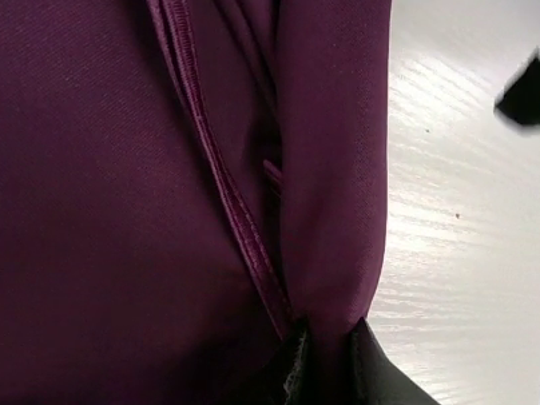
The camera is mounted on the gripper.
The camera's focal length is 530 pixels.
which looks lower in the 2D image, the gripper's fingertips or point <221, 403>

point <221, 403>

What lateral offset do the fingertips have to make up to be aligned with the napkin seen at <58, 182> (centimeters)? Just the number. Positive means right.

-5.5

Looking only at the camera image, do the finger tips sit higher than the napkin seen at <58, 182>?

no

